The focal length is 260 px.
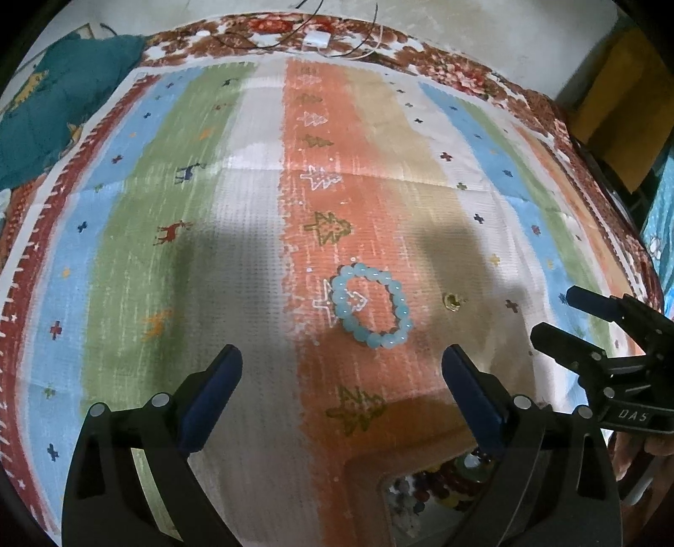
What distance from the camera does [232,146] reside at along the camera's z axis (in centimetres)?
25.5

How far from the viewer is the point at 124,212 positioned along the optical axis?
18.9cm

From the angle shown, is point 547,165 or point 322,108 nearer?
point 322,108

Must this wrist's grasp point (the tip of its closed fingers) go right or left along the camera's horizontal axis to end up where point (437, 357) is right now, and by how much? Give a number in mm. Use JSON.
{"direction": "right", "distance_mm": 80}

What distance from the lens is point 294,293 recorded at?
0.194 m

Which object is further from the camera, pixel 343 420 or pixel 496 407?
pixel 343 420

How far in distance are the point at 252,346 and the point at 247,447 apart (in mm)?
72

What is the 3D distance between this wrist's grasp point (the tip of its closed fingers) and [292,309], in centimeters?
6.9

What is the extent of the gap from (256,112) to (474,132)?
1.374ft

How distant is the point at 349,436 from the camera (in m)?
0.155

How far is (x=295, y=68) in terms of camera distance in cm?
39.2

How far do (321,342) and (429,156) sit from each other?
0.301 m

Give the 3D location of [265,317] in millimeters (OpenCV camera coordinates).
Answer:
(-55, 29, 181)

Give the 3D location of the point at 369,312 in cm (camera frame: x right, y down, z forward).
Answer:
(2.2, 2.6, 20.1)

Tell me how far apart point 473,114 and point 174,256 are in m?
0.687

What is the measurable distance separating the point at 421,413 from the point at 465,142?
440 millimetres

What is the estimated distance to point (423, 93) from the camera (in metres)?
0.463

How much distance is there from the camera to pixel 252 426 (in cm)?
14.3

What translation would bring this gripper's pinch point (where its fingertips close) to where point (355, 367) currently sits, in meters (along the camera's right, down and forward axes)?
(0.010, 0.029, 0.048)

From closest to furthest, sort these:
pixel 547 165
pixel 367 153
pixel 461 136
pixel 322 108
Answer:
pixel 367 153, pixel 322 108, pixel 461 136, pixel 547 165

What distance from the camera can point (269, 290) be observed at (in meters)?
0.191

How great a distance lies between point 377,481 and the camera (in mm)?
93

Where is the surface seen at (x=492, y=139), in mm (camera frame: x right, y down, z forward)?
(331, -305, 440)

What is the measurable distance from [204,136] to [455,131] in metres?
0.426

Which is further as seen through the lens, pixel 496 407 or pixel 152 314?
pixel 152 314

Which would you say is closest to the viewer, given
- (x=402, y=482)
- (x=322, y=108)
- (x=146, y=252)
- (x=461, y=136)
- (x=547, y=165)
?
(x=402, y=482)

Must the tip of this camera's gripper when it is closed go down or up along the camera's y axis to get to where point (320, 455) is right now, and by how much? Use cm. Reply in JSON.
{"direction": "down", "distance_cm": 8.5}
